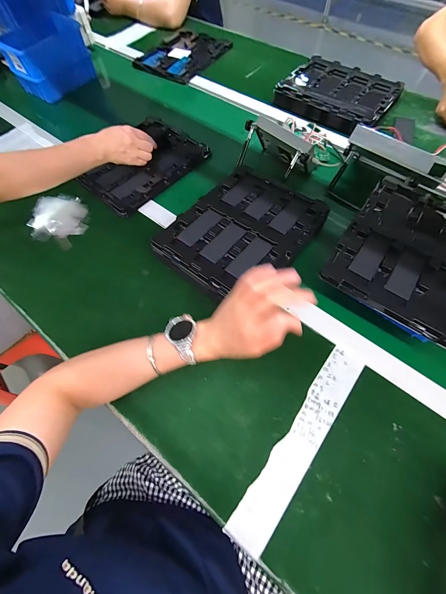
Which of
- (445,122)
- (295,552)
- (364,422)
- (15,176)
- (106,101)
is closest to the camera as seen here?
(295,552)

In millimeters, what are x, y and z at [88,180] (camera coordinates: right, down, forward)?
(-308, -268, 602)

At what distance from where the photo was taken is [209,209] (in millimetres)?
507

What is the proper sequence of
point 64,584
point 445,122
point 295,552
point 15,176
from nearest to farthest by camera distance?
point 64,584
point 295,552
point 15,176
point 445,122

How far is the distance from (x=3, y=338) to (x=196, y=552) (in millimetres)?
663

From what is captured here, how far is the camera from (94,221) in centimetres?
56.4

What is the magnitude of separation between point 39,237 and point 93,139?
0.766ft

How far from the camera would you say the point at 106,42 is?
35.61 inches

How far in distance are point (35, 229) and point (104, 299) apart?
24.2 cm

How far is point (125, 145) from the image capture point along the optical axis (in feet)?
1.807

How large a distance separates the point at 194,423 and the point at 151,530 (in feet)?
0.461

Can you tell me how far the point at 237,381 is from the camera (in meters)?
0.403

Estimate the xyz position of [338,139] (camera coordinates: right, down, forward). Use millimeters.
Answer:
(272, -372, 617)

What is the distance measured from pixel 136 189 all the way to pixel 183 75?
1.675 feet

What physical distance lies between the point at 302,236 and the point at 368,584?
0.476m

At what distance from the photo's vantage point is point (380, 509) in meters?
0.337

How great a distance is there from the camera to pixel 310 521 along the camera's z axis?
13.03 inches

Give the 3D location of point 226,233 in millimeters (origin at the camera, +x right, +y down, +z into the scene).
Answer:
(6, -116, 479)

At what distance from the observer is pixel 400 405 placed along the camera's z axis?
0.384 m

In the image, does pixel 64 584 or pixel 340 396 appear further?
pixel 340 396

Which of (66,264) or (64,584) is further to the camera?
(66,264)

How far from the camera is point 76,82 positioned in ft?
2.518

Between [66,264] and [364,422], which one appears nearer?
[364,422]
